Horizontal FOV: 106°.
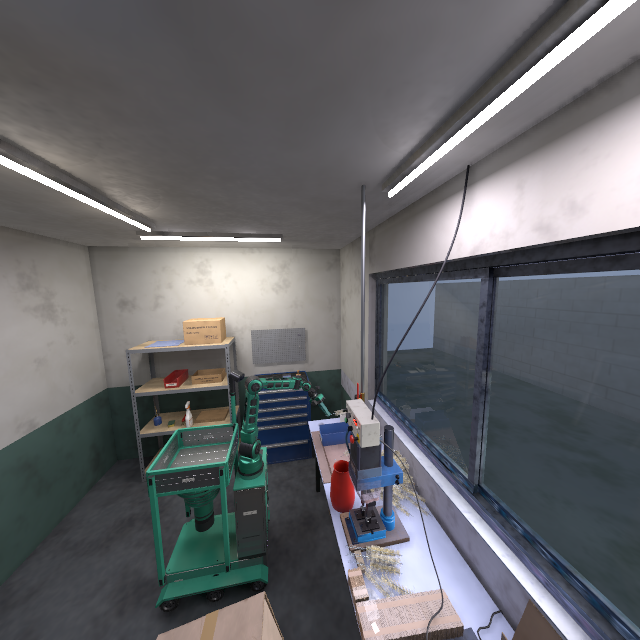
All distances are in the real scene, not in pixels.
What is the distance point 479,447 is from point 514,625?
0.618 metres

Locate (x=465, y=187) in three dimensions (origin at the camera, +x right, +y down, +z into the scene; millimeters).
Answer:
(640, -583, 1046)

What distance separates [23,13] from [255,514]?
7.344 feet

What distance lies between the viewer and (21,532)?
1.859 metres

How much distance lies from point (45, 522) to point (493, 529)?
339.3 cm

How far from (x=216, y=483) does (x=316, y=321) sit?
2.081 metres

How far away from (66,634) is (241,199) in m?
2.855

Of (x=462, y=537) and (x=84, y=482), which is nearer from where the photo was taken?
(x=462, y=537)

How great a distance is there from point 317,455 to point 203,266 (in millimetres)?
2429

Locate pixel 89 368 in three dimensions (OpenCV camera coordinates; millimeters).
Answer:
(-2517, 530, 2597)

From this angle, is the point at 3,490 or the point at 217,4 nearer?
the point at 217,4

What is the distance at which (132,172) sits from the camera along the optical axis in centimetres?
104.8

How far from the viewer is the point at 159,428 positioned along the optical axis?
2.659 m

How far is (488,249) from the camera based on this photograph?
3.206 ft

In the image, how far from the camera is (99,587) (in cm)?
169.2

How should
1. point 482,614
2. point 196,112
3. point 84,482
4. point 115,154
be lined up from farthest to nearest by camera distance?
point 84,482
point 482,614
point 115,154
point 196,112

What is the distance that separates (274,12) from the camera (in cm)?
45.4

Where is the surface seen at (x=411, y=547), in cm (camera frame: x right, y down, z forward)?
(47.0, 116.9, 122.2)

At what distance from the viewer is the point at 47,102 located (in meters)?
0.657

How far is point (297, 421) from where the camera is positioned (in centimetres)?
285.4

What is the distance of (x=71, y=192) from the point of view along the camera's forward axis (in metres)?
1.112

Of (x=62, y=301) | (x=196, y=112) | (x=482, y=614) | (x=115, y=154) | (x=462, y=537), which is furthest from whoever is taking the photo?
(x=62, y=301)

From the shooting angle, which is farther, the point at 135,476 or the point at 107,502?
the point at 135,476
